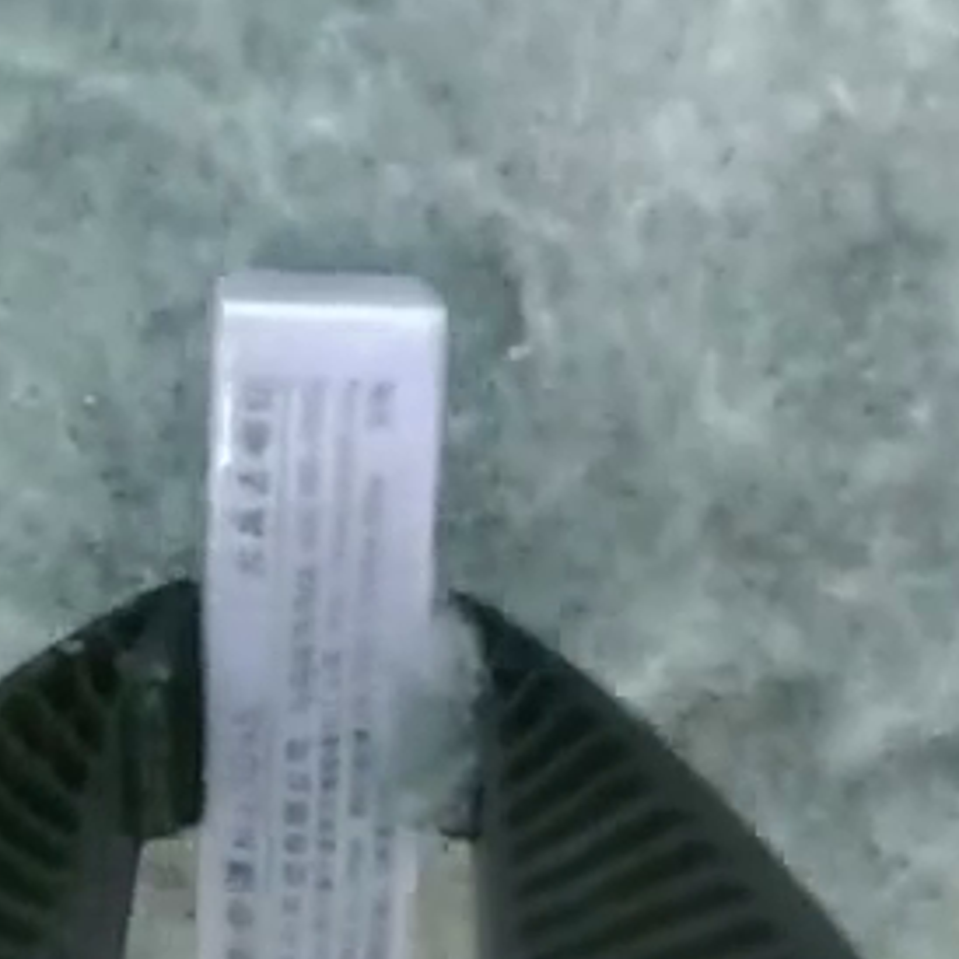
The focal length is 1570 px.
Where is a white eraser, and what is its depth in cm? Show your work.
Position in the image: (330, 390)
Edge pixels: (204, 686), (413, 692)
Apparent size = sqrt((413 - 204)^2 + (692 - 686)^2) = 209 px
Physical size: about 1.5 cm
Distance = focal length * physical size / apparent size = 1570 * 1.5 / 209 = 11.3 cm
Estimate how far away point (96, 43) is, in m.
0.112
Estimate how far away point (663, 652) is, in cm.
12.7
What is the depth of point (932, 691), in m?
0.128
